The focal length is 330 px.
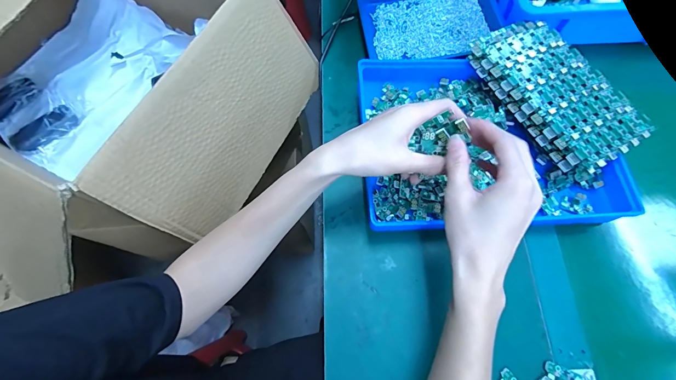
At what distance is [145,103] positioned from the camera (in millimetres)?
351

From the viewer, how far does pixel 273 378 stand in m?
0.50

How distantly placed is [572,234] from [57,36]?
3.196 ft

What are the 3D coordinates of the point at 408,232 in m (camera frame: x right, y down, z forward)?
(0.089, 0.054, 0.411)

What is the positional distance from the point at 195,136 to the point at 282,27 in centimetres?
20.3

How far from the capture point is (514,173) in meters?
0.26

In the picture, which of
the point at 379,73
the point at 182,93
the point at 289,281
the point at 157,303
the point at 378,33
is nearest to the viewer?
the point at 157,303

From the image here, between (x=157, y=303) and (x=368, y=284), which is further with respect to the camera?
(x=368, y=284)

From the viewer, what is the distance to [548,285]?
1.291 feet

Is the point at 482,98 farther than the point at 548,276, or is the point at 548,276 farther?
the point at 482,98

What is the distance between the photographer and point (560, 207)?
0.40 meters

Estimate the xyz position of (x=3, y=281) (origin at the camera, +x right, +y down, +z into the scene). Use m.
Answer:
(-0.391, 0.107, 0.379)

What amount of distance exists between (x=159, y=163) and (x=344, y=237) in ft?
0.77

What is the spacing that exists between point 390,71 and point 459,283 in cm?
31.2

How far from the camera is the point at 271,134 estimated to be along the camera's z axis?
48.2cm

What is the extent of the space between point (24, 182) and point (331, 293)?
0.34 m

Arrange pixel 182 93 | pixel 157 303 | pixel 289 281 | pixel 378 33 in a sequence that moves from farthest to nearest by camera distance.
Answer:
pixel 289 281, pixel 378 33, pixel 182 93, pixel 157 303

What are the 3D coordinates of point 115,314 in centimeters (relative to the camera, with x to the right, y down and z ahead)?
(-19.1, 10.7, 27.9)

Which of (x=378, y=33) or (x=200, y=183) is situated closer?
(x=200, y=183)

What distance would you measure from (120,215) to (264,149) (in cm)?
49.5

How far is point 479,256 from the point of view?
0.841 ft

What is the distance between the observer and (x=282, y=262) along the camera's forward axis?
1108 mm

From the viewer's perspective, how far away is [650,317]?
37.4 cm
